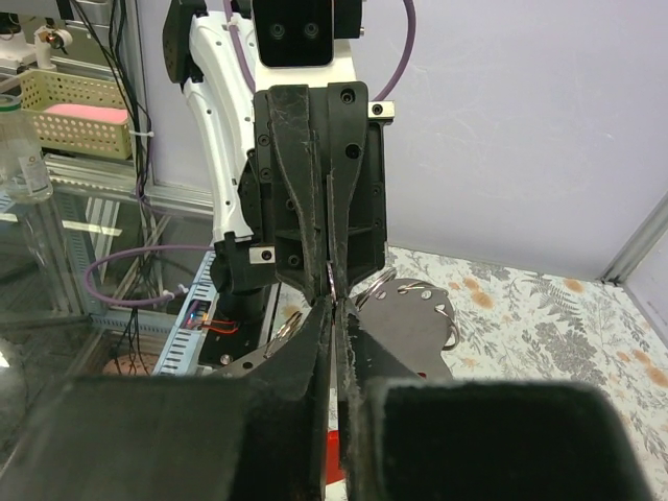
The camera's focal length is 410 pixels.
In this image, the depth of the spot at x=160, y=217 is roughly 30 in.
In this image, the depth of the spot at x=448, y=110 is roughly 28 in.
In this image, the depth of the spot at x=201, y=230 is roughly 30 in.
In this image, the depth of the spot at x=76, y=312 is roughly 22 in.
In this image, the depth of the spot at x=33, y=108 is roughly 36 in.
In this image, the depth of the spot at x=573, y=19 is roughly 24 in.
